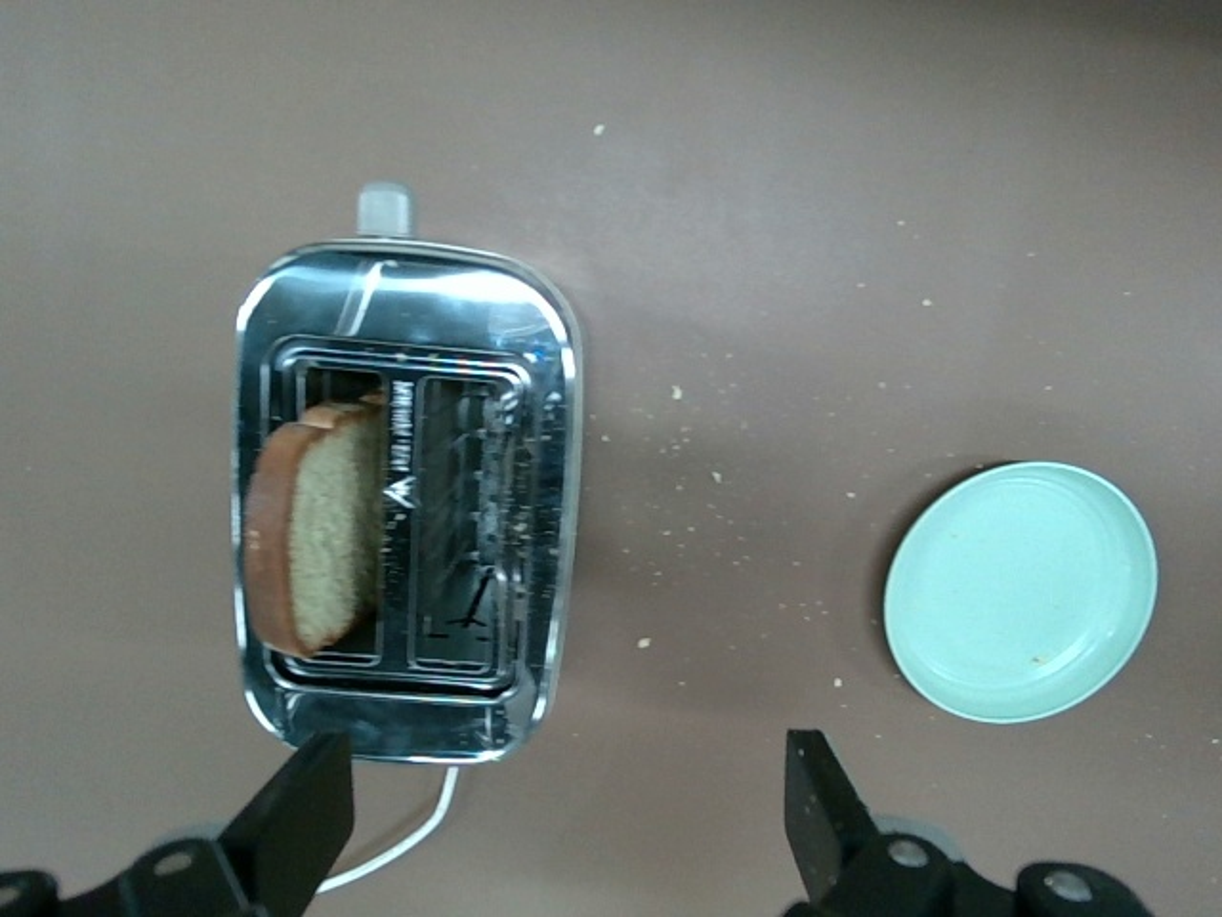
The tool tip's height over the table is 360 millimeters.
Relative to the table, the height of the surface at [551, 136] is 0 millimeters.
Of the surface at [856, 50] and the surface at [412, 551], the surface at [856, 50] is lower.
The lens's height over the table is 508 millimeters.
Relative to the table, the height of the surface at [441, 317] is 184 millimeters.
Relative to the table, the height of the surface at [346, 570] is 181 millimeters.
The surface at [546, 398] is 182 millimeters above the table.
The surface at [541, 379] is 182 millimeters above the table.
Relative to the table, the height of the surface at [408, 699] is 184 millimeters.
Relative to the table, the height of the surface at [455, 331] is 184 millimeters.
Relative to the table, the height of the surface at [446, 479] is 171 millimeters.
